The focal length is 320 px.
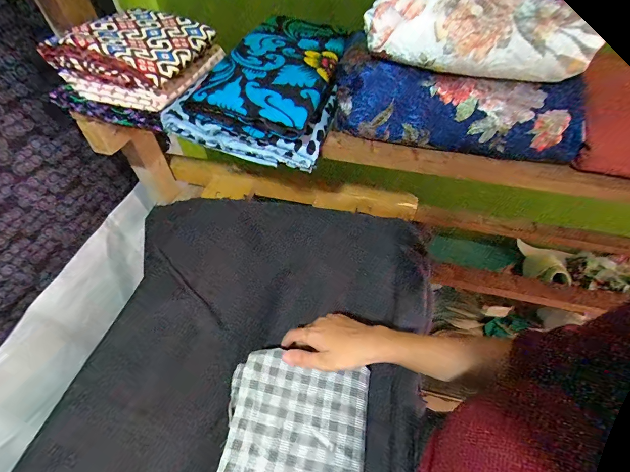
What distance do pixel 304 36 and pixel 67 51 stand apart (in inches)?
12.21

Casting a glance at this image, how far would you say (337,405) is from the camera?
387mm

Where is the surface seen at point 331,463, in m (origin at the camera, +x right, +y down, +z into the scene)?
(0.019, 0.252, 0.351)

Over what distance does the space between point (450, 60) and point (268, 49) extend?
0.24 m

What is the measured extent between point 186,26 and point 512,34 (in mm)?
429

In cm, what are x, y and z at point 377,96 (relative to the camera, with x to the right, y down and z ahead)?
(7.3, -16.3, 37.0)

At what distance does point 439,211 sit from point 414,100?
0.34 meters

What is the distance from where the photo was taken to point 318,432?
369mm

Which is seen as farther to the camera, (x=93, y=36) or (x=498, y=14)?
(x=93, y=36)

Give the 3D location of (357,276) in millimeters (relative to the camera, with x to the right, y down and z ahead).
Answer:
(77, 74, 578)

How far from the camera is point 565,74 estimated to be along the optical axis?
0.33m

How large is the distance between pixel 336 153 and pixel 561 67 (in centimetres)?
25.3

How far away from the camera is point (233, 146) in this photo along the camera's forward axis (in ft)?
1.31

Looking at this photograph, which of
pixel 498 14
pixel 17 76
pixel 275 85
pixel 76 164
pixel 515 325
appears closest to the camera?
pixel 498 14

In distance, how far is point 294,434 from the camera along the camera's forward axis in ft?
1.20

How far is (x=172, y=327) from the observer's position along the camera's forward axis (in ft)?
1.65

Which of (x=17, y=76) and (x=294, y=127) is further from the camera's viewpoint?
(x=17, y=76)

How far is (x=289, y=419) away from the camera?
1.224 feet

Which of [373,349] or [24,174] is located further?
[24,174]

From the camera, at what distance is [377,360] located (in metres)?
0.38

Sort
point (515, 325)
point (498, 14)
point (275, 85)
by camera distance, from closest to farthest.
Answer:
1. point (498, 14)
2. point (275, 85)
3. point (515, 325)

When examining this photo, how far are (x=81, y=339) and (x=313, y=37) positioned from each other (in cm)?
70.8

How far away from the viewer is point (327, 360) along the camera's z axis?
0.38 metres
